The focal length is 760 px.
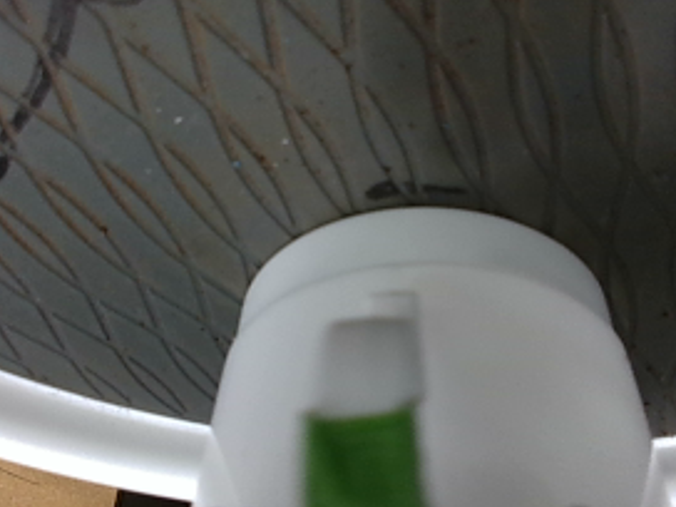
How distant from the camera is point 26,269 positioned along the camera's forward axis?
0.423 ft

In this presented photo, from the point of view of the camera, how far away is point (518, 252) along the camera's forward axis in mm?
113

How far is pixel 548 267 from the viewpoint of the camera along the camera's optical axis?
0.375 ft

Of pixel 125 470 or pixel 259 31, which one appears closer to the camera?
pixel 259 31

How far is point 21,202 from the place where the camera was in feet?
0.384

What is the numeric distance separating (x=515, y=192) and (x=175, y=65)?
50 millimetres

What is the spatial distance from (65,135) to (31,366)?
0.062 m

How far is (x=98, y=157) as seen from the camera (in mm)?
109

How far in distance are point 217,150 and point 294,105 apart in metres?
0.014

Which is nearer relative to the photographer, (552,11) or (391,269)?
(552,11)

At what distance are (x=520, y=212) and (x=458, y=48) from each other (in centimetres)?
3.1

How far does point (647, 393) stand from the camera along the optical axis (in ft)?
0.482

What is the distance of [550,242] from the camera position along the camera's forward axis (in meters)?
0.116

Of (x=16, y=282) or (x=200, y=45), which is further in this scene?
(x=16, y=282)

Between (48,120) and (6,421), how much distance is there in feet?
0.245

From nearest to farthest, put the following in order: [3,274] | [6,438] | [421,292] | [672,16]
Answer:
[672,16]
[421,292]
[3,274]
[6,438]

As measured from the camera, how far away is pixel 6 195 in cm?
11.6

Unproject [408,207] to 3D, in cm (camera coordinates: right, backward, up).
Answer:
(1.1, -11.3, 0.7)

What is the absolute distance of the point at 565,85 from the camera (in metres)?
0.095

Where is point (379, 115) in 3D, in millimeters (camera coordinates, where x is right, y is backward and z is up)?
(5, -100, 18)

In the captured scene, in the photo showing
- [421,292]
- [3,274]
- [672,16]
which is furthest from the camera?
[3,274]

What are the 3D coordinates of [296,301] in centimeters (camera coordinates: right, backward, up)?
(-0.6, -11.4, -0.7)
